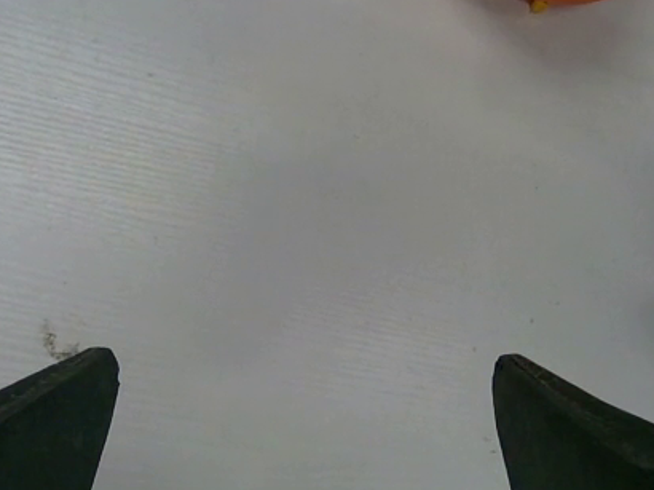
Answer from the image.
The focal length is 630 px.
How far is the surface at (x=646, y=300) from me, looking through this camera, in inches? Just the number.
14.4
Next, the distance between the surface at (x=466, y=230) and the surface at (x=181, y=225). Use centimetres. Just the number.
14.8
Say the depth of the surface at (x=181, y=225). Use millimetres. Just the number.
282
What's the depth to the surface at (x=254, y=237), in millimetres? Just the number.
292
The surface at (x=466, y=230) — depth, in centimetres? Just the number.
33.1
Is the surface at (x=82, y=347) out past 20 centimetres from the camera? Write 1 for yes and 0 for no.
1
